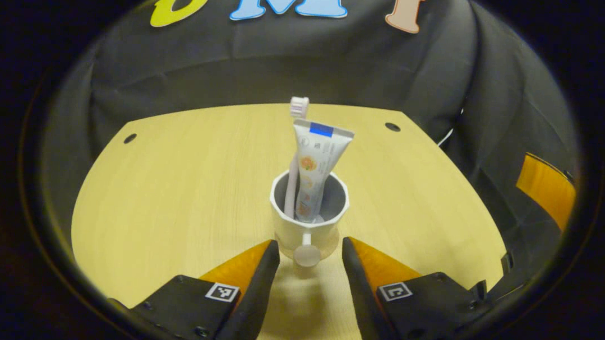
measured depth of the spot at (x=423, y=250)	243 millimeters.
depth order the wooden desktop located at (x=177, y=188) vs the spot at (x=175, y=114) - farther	The spot at (x=175, y=114).
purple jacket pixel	Purple jacket not found.
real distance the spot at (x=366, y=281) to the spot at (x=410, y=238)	255 millimeters.
